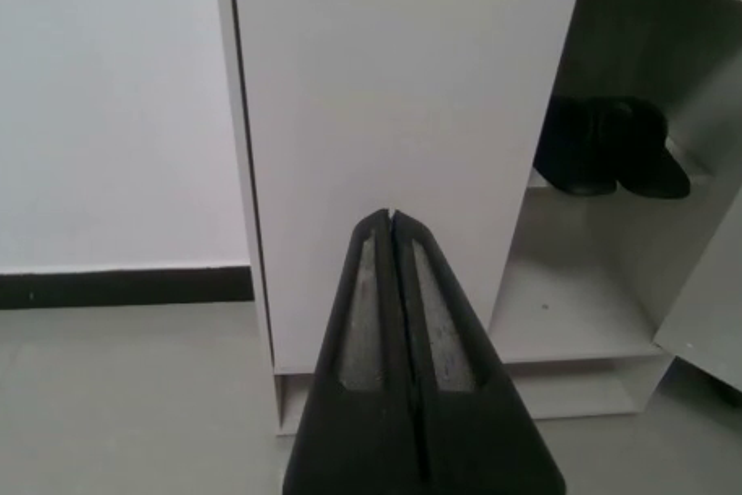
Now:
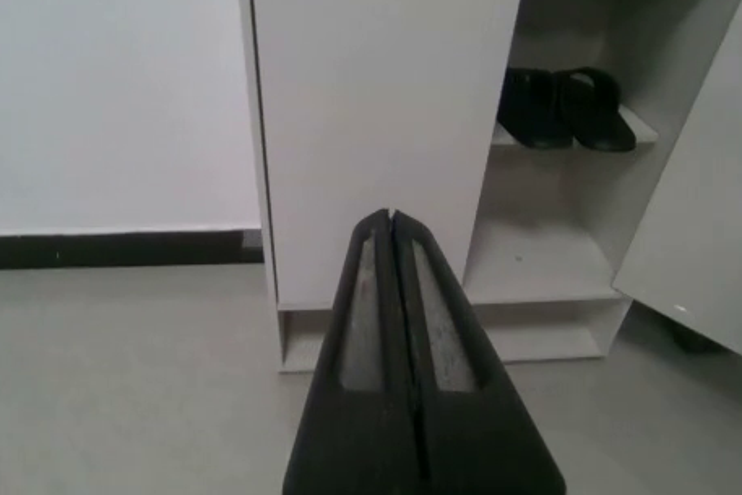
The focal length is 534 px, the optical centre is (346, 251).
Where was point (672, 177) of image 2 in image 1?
[735, 229]
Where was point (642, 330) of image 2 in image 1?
[683, 385]
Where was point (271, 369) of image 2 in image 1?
[267, 431]
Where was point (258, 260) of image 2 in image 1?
[253, 299]
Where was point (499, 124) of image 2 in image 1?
[528, 162]
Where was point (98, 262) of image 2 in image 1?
[76, 302]
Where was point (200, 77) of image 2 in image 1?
[185, 103]
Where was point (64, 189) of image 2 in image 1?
[35, 225]
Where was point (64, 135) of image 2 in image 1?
[32, 167]
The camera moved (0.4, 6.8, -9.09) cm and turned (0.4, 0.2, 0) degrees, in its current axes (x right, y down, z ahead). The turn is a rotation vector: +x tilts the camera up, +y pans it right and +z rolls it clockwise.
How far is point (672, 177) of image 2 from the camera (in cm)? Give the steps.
In image 1: (735, 229)
Lens distortion: small
Corrected for the turn = (735, 229) rotated by (-0.4, -0.2, 0) degrees = (732, 233)
Shift in x = 732 - 672 = 60 px
Pixels from centre = 732 - 346 = 386 px
Depth = (focal length * move right - pixels from centre * move ahead) / shift = (534 * 0.4 - 386 * (-9.09)) / 60 = (213.6 - (-3508.74)) / 60 = 3722.34 / 60 = 62.0 cm
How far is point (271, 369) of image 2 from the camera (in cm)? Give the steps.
In image 1: (267, 431)
Lens distortion: small
Corrected for the turn = (267, 431) rotated by (-0.4, -0.2, 0) degrees = (265, 435)
Shift in y = 435 - 369 = 66 px
Pixels from centre = 435 - 251 = 184 px
Depth = (focal length * move down - pixels from centre * move ahead) / shift = (534 * 6.8 - 184 * (-9.09)) / 66 = (3631.2 - (-1672.56)) / 66 = 5303.76 / 66 = 80.4 cm
